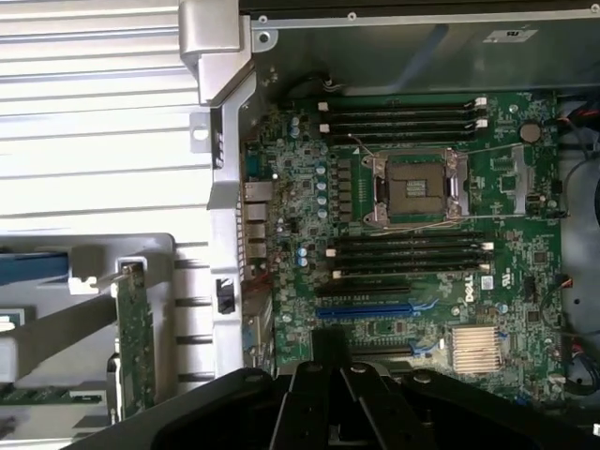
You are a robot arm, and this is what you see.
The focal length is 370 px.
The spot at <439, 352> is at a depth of 36 cm.
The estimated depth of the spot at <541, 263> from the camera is 36 cm.
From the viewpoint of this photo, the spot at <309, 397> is 9 cm away.
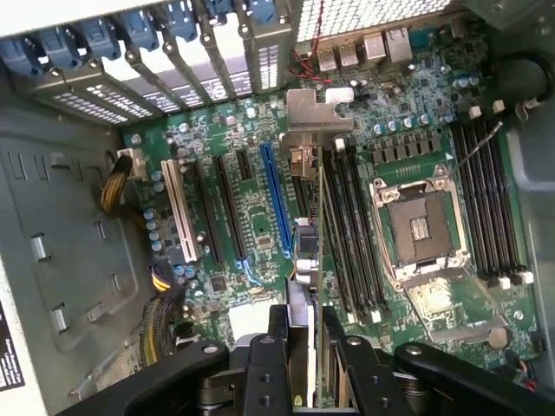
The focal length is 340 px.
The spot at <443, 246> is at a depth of 30 cm.
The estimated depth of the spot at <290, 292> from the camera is 15 cm.
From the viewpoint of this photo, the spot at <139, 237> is 29 cm away.
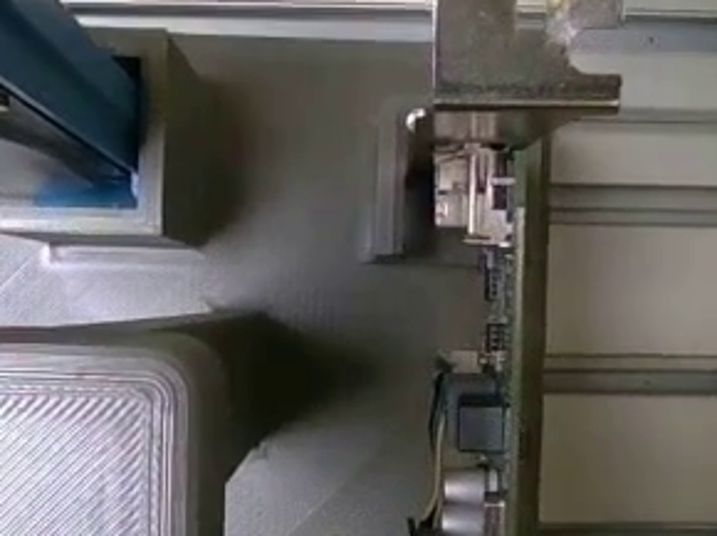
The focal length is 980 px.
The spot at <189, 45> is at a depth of 22 cm.
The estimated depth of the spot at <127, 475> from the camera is 8 cm.
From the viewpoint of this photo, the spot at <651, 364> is 22 cm away.
